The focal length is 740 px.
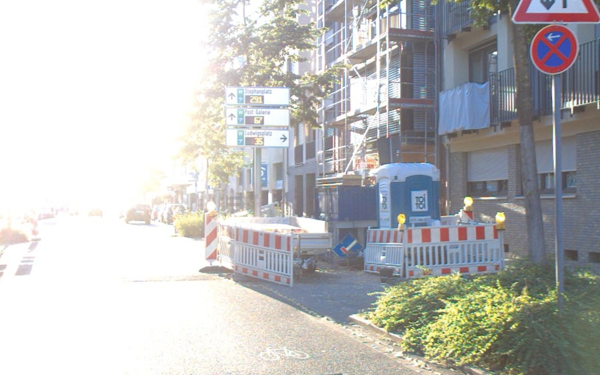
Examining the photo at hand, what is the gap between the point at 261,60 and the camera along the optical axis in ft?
84.2

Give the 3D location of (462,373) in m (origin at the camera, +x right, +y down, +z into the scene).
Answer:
(1.49, 1.64, 6.66)

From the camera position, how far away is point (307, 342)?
843 centimetres

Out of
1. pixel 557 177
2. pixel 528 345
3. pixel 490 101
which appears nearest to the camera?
pixel 528 345

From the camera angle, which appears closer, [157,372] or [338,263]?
[157,372]

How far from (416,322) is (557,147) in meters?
10.5

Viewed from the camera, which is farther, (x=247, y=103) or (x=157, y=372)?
(x=247, y=103)

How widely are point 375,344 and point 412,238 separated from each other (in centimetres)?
593

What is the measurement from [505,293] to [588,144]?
10.1 meters

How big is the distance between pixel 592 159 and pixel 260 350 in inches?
422

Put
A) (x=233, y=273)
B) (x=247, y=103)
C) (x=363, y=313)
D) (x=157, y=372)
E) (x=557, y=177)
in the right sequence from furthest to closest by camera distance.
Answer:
(x=247, y=103), (x=557, y=177), (x=233, y=273), (x=363, y=313), (x=157, y=372)

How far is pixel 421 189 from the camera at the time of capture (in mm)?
15923

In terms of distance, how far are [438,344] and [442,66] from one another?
1658 cm

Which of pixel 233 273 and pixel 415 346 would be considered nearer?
pixel 415 346

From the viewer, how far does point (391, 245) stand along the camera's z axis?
50.0ft

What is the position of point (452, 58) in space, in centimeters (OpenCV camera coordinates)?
(455, -367, 2171)

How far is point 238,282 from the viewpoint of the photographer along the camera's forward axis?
14.6 meters

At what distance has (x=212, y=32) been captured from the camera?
876 inches

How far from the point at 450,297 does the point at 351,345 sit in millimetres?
1244

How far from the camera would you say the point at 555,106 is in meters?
17.5

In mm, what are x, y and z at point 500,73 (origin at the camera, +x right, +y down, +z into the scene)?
(5288, -2884, 19137)

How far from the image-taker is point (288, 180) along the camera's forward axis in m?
42.1

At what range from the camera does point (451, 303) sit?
7.91 m
